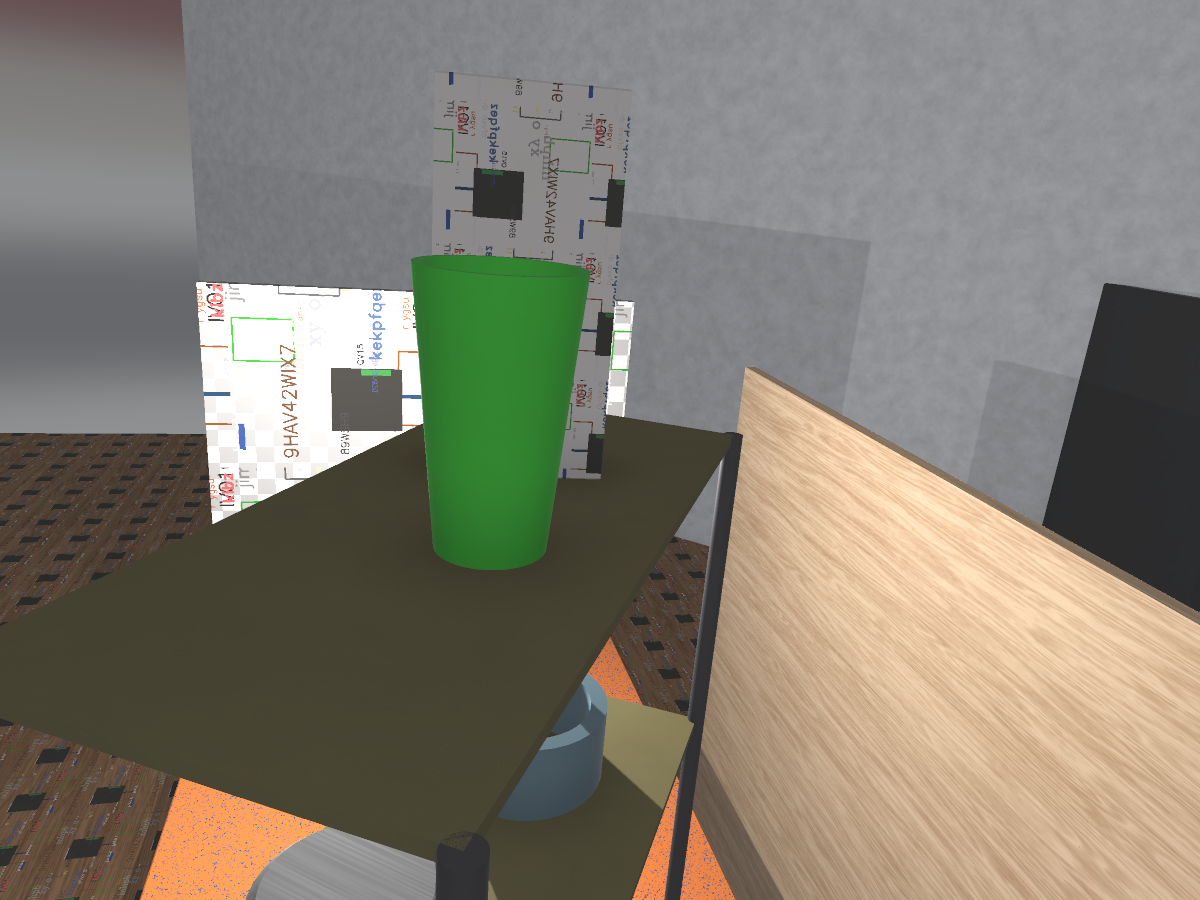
In this image, the depth of the cup at (x=495, y=399) is roughly 29.6 cm.
Point (x=652, y=297) lies at roughly 367.1 cm from the camera.
Measured from the camera, point (x=368, y=574) is 31.2 cm away.
The distance from the camera to point (x=201, y=603) comes out to 28.3 cm.
In this image, the depth of point (x=693, y=725) is roughly 58.3 cm.
